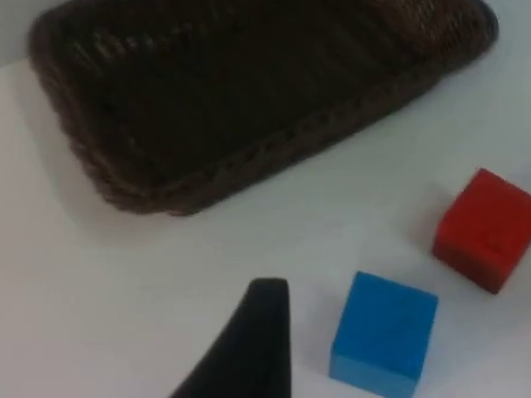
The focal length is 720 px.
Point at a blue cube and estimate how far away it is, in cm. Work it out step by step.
Location: (380, 348)
Endpoints: (339, 323), (425, 351)
Size in the image = √((425 − 339)² + (351 − 323)²) = 90 px
Physical size ≈ 4.8 cm
Depth = focal length × physical size ÷ size in the image = 720 × 4.8 ÷ 90 = 38.4 cm
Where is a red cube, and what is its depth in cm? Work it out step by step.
Location: (491, 222)
Endpoints: (459, 272), (515, 187)
Size in the image = √((515 − 459)² + (272 − 187)²) = 102 px
Physical size ≈ 6.4 cm
Depth = focal length × physical size ÷ size in the image = 720 × 6.4 ÷ 102 = 45.2 cm
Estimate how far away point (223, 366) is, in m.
0.089
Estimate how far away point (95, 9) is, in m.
0.514
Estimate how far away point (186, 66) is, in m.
0.550
